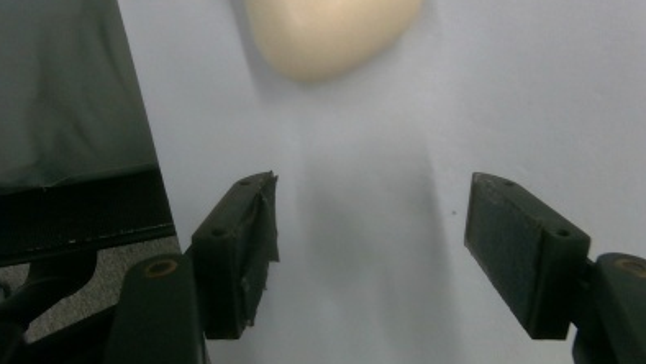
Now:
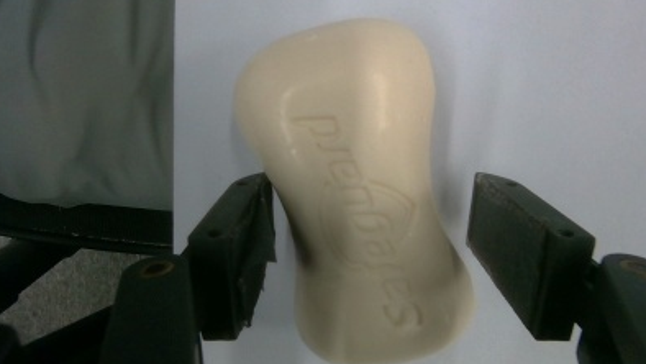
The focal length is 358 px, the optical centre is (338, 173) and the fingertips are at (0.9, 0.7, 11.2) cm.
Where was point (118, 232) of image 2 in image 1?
[114, 225]
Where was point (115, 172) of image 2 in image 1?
[84, 114]
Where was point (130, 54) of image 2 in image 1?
out of view
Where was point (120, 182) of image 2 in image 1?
[93, 128]
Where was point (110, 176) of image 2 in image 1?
[80, 119]
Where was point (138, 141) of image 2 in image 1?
[98, 71]
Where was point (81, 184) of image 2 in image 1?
[54, 138]
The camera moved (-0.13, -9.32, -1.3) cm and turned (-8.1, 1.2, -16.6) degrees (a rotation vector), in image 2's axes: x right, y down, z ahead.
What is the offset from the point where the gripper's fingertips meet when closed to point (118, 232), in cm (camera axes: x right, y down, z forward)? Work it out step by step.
In image 1: (114, 225)
Lens distortion: small
Without the rotation = (114, 225) rotated by (8.1, -1.2, 16.6) degrees = (105, 107)
Parallax in y = 107 - 232 = -125 px
Pixels from centre = 107 - 173 = -66 px
Depth = (focal length * move down - pixels from centre * move ahead) / parallax = (358 * (-9.32) - (-66) * (-1.3)) / (-125) = (-3336.56 - 85.8) / (-125) = -3422.36 / (-125) = 27.4 cm
Right of the camera: about -17.0 cm
Down from the camera: about 4.5 cm
From the fingertips = (right, down, depth) - fingertips = (-17.0, 4.5, 27.4) - (0.9, 0.7, 11.2) = (-17.9, 3.8, 16.2) cm
Is that point where the fingertips would close? no
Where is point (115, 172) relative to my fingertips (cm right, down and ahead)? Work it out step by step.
In image 1: (84, 114)
Lens distortion: small
Without the rotation = (84, 114) rotated by (8.1, -1.2, 16.6) degrees = (97, -17)
Parallax in y = -17 - 172 = -189 px
Pixels from centre = -17 - 173 = -190 px
Depth = (focal length * move down - pixels from centre * move ahead) / parallax = (358 * (-9.32) - (-190) * (-1.3)) / (-189) = (-3336.56 - 247) / (-189) = -3583.56 / (-189) = 19.0 cm
Right of the camera: about -12.0 cm
Down from the camera: about 0.0 cm
From the fingertips = (right, down, depth) - fingertips = (-12.0, 0.0, 19.0) - (0.9, 0.7, 11.2) = (-12.9, -0.7, 7.8) cm
Is that point where the fingertips would close? no
